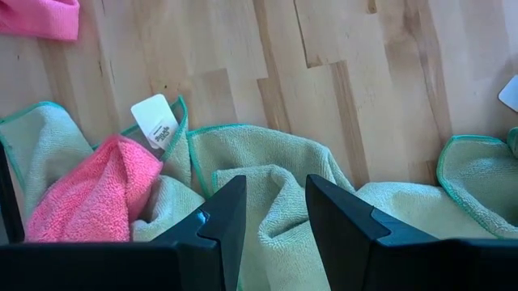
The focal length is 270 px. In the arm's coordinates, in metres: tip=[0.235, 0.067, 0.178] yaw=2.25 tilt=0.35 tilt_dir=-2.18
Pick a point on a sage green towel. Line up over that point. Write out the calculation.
Sage green towel: at (275, 174)
Spot straight below the gripper: (284, 158)
Gap right in the image: about -0.008 m
Gap up in the image: about -0.015 m
Image right, in the arm's axes = (cos(yaw), sin(yaw)) = (cos(2.25), sin(2.25)) = (-0.628, 0.778)
Image up, in the arm's axes = (-sin(yaw), cos(yaw)) = (-0.778, -0.628)
Move = gap right * image right + gap up * image up = -0.008 * (-0.628, 0.778) + (-0.015) * (-0.778, -0.628) = (0.017, 0.003) m
New position = tip + move = (0.235, 0.067) + (0.017, 0.003) = (0.252, 0.070) m
Distance to move = sqrt(0.017^2 + 0.003^2) = 0.017 m
Lined up to begin with (within 0.02 m)? 0.017 < 0.02, so yes
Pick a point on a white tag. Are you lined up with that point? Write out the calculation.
White tag: at (155, 120)
Spot straight below the gripper: (284, 158)
Gap right in the image: about -0.133 m
Gap up in the image: about 0.039 m
Image right, in the arm's axes = (cos(yaw), sin(yaw)) = (cos(2.25), sin(2.25)) = (-0.628, 0.778)
Image up, in the arm's axes = (-sin(yaw), cos(yaw)) = (-0.778, -0.628)
Move = gap right * image right + gap up * image up = -0.133 * (-0.628, 0.778) + 0.039 * (-0.778, -0.628) = (0.053, -0.128) m
New position = tip + move = (0.235, 0.067) + (0.053, -0.128) = (0.288, -0.061) m
Distance to move = sqrt(0.053^2 + (-0.128)^2) = 0.139 m
Lined up (within 0.02 m)? 0.139 >= 0.02, so no
